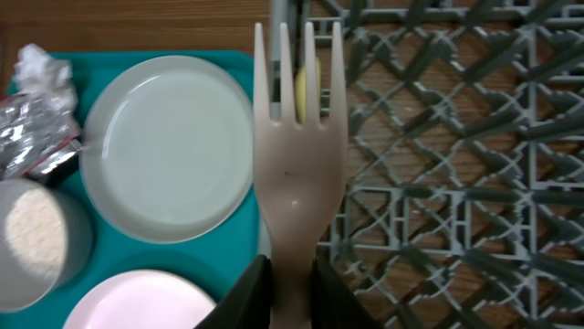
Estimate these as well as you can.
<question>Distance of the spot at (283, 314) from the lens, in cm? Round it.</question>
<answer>about 9 centimeters</answer>
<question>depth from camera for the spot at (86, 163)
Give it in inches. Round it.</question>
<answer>about 12 inches</answer>
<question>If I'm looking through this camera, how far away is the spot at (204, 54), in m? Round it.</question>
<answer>about 0.31 meters</answer>
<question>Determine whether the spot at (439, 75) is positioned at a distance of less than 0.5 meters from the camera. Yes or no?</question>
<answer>yes</answer>
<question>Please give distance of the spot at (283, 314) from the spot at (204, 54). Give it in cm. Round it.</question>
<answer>about 29 centimeters</answer>
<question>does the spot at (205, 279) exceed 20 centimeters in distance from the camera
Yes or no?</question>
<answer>yes</answer>
